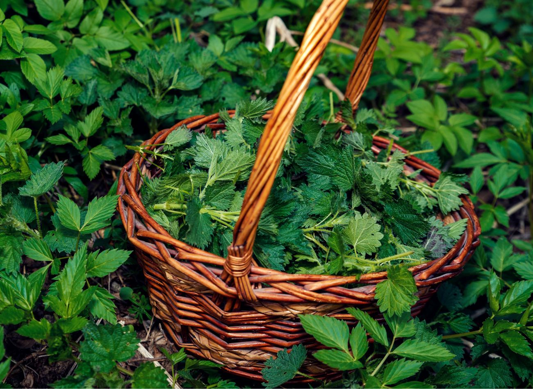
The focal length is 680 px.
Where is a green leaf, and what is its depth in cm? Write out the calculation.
Location: (422, 351)
Endpoints: (395, 348), (454, 355)
Size in pixels = √((454 − 395)² + (355 − 348)²) = 59 px
Physical size ≈ 5.4 cm
Depth = focal length × physical size ÷ size in pixels = 680 × 5.4 ÷ 59 = 62.2 cm
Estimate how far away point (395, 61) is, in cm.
98.7
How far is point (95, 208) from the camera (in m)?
0.659
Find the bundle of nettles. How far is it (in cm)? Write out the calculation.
Location: (304, 194)
Endpoints: (147, 178), (464, 221)
Size in pixels = √((464 − 147)² + (221 − 178)²) = 320 px
Physical size ≈ 32.4 cm
Depth = focal length × physical size ÷ size in pixels = 680 × 32.4 ÷ 320 = 68.8 cm
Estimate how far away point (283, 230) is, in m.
0.650
